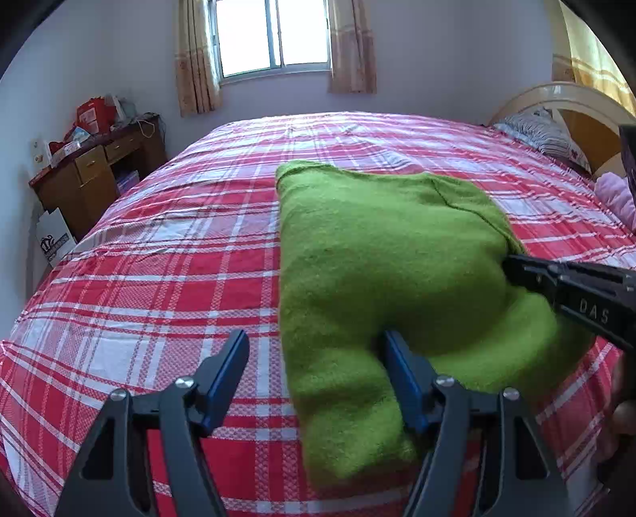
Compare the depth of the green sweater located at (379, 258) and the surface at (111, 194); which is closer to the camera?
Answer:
green sweater located at (379, 258)
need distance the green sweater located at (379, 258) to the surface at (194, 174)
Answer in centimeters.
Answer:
40.0
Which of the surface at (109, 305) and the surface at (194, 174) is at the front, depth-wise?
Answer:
surface at (109, 305)
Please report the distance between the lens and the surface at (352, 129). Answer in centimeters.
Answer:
62.8
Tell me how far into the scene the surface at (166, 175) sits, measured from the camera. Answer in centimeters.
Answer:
42.4
